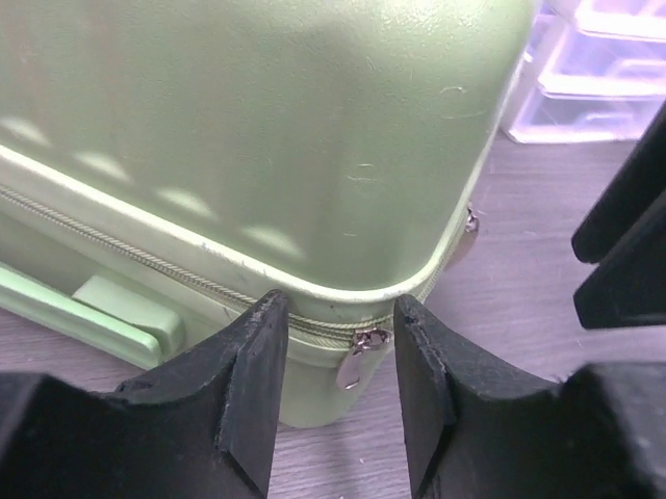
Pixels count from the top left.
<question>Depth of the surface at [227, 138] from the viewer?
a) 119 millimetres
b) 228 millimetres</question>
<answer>a)</answer>
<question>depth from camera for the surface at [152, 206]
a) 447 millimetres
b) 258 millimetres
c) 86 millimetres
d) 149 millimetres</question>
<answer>d)</answer>
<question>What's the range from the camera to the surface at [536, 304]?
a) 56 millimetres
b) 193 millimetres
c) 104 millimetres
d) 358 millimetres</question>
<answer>d)</answer>
